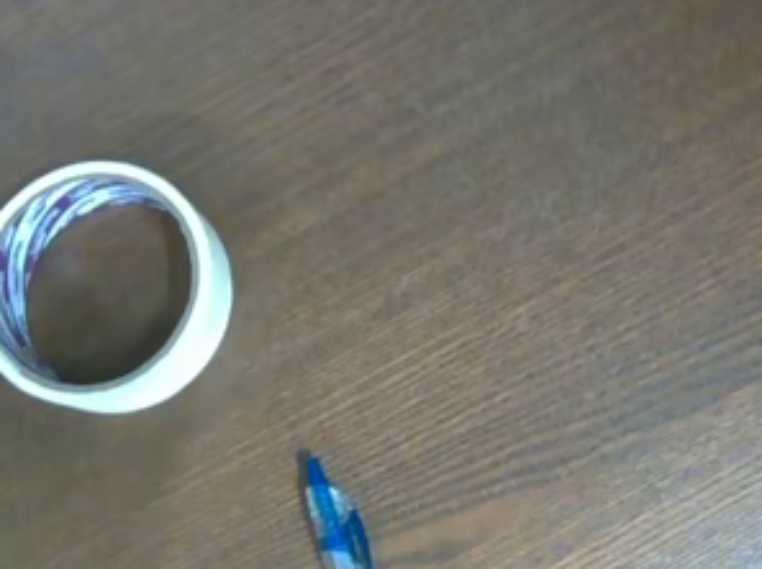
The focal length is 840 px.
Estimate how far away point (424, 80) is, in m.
0.327
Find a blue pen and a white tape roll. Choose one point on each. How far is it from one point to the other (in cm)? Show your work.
Blue pen: pixel (337, 521), depth ≈ 29.4 cm
White tape roll: pixel (98, 185), depth ≈ 31.3 cm
Difference across the image ≈ 15.3 cm
Depth difference = 31.3 − 29.4 = 1.9 cm
Distance = √(difference across the image² + depth difference²) = √(15.3² + 1.9²) = 15.4 cm
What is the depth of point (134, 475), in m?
0.308
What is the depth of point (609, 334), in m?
0.303
